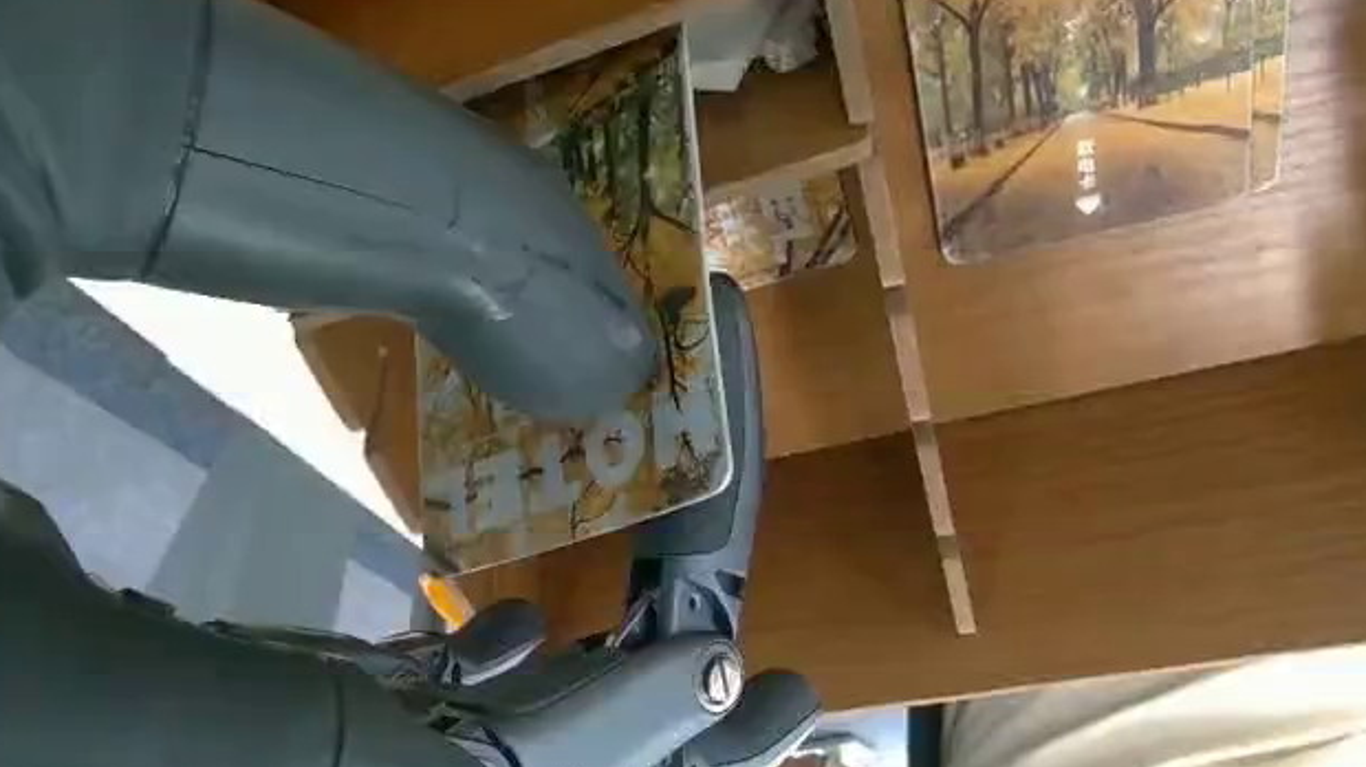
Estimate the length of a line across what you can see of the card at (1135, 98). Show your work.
Real size ~ 5.8 cm
Opposite edges: (919, 98), (1252, 98)
Size in the image = 1252 - 919 = 333 px
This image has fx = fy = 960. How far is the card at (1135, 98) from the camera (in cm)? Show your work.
Distance from the camera = focal length * real size / size in the image = 960 * 5.8 / 333 = 16.7 cm
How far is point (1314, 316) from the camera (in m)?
0.193
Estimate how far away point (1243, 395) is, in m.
0.198
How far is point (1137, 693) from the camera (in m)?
0.666
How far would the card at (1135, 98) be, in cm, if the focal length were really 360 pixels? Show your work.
Distance from the camera = focal length * real size / size in the image = 360 * 5.8 / 333 = 6.3 cm
